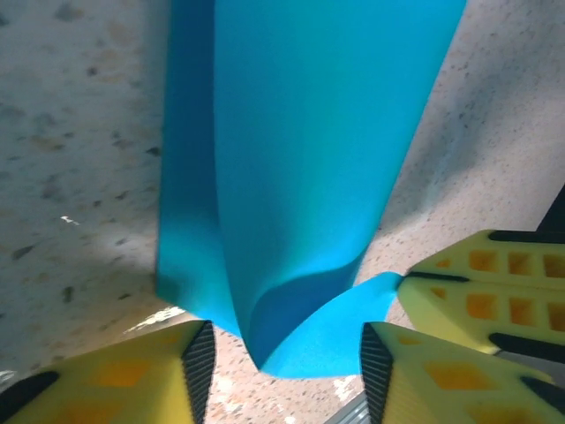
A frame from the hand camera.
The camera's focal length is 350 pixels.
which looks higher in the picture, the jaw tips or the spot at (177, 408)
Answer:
The jaw tips
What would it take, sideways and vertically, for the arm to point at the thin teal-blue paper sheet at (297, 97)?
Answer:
Right: 0.00 metres / up: 0.06 metres
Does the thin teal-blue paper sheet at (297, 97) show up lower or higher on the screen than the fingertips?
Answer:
Higher
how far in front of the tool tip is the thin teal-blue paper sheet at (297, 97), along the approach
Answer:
0.02 metres
